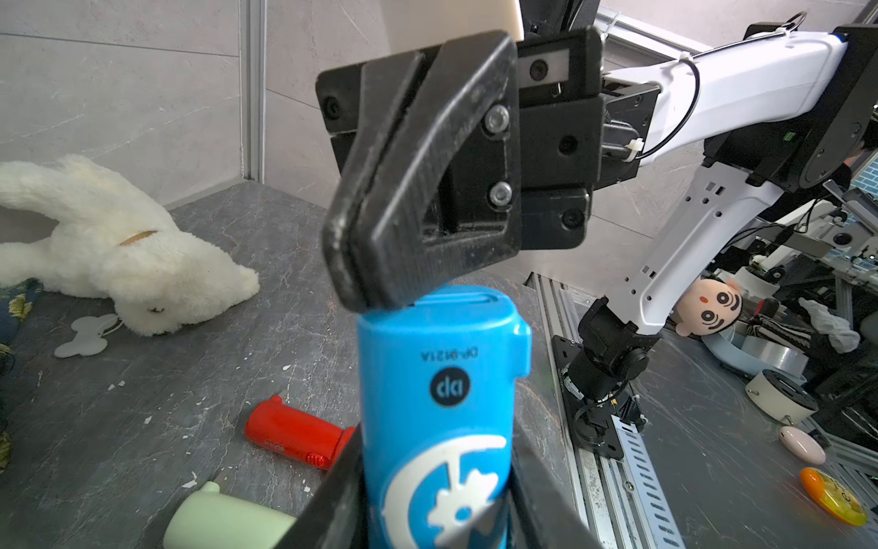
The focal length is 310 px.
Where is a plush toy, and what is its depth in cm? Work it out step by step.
Pixel: (709, 307)
Edges: (707, 279), (709, 333)
Apparent size = √((709 − 707)² + (333 − 279)²) = 54 px
Real size ≈ 11.5 cm
Distance from the camera = focal length × real size ÷ apparent size = 310 × 11.5 ÷ 54 = 66.0 cm
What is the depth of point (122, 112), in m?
0.465
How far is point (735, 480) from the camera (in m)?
0.452
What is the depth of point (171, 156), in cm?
56.1
